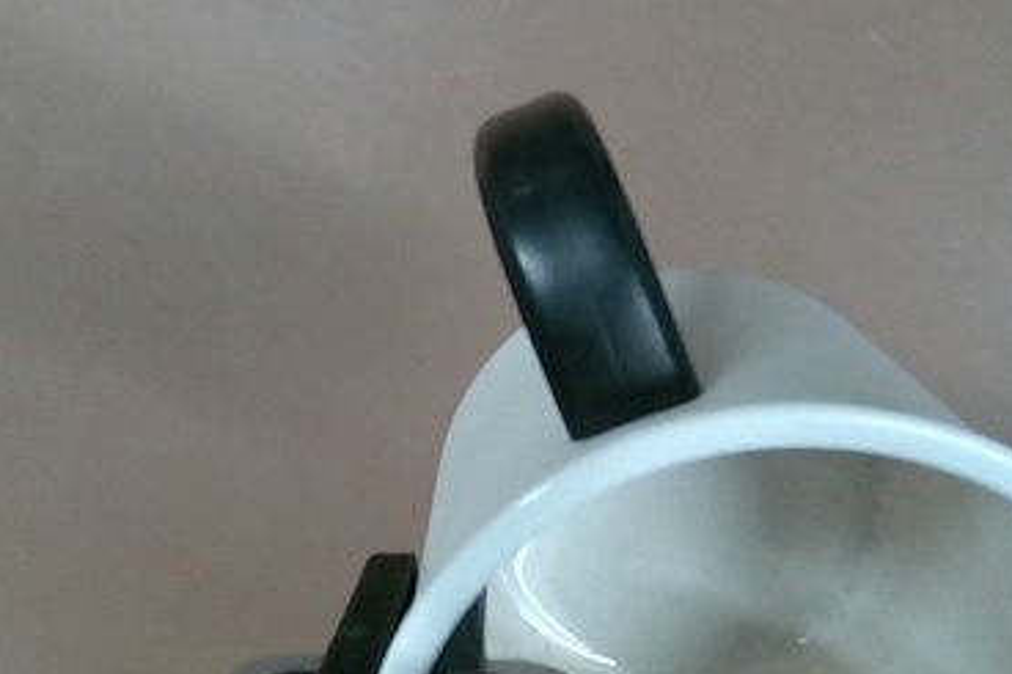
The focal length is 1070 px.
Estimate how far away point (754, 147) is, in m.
0.46
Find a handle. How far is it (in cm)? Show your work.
Position in the image: (581, 268)
Endpoints: (518, 109), (637, 419)
Apparent span = √((637 − 518)² + (419 − 109)²) = 332 px
Real span ≈ 3.8 cm
Distance from the camera = focal length × real span / apparent span = 1070 × 3.8 / 332 = 12.2 cm
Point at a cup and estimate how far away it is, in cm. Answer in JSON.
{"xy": [831, 623], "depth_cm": 18.8}
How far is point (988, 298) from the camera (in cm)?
44.4
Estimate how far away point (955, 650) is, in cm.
16.5
